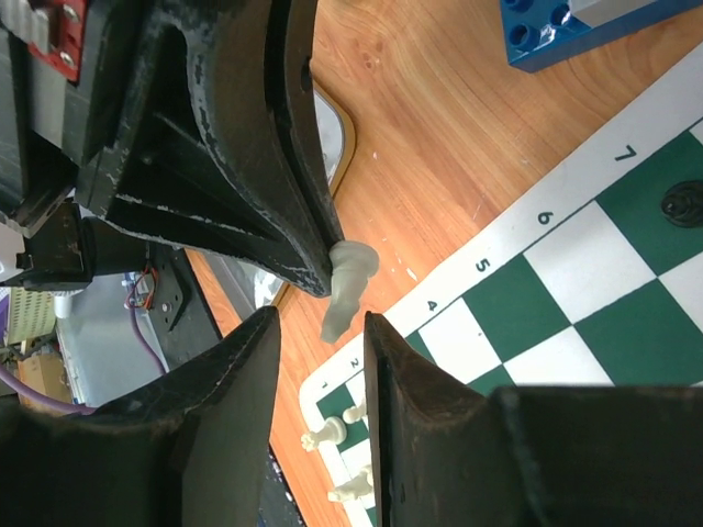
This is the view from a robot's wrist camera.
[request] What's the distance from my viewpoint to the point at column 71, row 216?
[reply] About 434 mm.
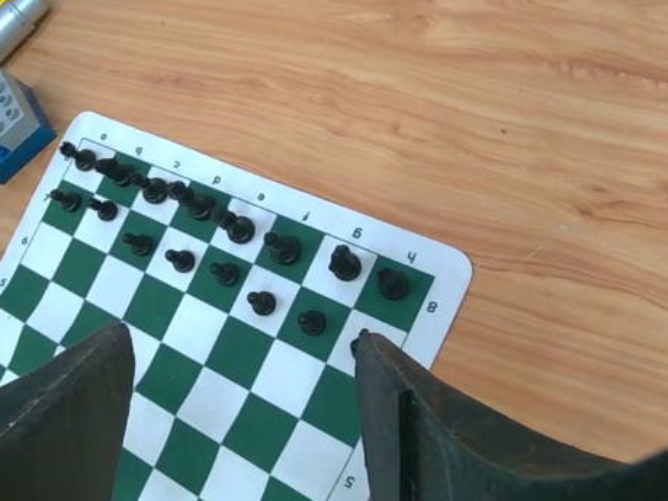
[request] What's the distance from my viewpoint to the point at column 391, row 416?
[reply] About 102 mm.
